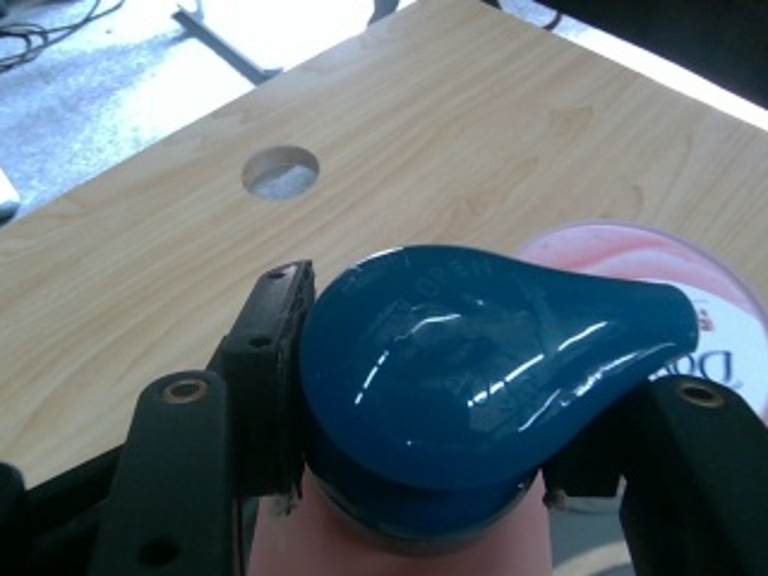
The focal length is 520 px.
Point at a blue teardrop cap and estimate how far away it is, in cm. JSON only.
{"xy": [474, 349], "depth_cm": 7.4}
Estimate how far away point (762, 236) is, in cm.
28.7
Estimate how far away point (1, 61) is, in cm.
153.4
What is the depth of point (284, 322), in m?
0.085
